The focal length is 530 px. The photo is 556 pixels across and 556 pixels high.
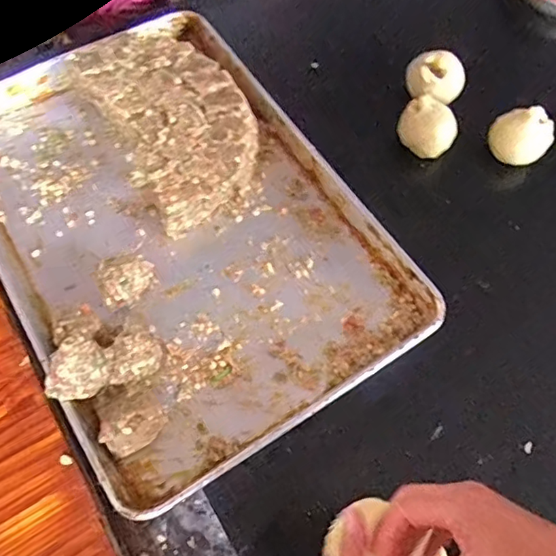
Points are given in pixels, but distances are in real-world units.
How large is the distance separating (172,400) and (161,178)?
0.864ft

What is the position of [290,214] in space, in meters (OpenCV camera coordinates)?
(0.016, -0.083, 0.692)

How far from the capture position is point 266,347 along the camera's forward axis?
23.99 inches

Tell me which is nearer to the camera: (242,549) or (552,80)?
(242,549)

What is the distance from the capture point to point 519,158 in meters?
0.725

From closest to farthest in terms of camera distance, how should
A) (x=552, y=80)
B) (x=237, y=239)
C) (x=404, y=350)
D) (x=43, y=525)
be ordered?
(x=43, y=525), (x=404, y=350), (x=237, y=239), (x=552, y=80)

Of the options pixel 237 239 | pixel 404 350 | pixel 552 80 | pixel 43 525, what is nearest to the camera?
pixel 43 525

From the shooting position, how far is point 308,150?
0.685 metres

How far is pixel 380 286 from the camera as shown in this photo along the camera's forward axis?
64.3cm

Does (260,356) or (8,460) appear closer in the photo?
(8,460)

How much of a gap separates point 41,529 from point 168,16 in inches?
27.32

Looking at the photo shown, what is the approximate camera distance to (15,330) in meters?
0.575

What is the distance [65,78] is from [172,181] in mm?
269

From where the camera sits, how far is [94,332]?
57.6 centimetres

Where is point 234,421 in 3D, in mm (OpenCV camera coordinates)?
(-47, 155, 570)

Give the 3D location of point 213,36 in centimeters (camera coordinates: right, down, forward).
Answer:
(-9.5, -35.4, 77.2)

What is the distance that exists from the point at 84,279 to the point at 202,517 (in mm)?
312

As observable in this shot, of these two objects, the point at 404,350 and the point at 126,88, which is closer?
the point at 404,350

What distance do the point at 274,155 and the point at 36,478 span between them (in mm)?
482

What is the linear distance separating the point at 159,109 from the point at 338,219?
27.6 cm

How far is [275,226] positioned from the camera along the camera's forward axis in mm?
685

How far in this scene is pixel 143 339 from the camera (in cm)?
56.3

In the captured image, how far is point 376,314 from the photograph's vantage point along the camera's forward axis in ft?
2.061
